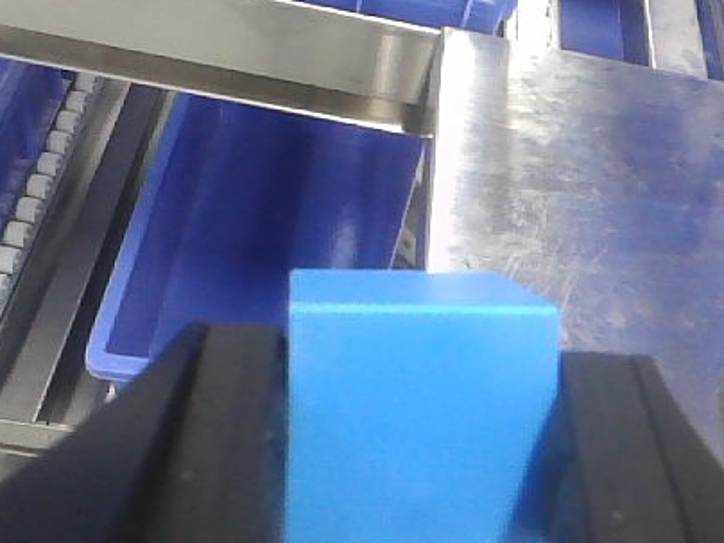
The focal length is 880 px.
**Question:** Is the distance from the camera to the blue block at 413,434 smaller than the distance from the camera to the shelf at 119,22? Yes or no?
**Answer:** yes

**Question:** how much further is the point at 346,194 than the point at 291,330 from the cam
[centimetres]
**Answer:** 101.8 cm

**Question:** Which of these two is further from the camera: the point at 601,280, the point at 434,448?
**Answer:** the point at 601,280

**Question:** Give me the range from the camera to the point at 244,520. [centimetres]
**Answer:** 8.5 cm

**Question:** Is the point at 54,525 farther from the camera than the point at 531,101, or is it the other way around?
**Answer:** the point at 531,101

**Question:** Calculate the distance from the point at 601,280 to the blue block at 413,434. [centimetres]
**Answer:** 32.5 cm

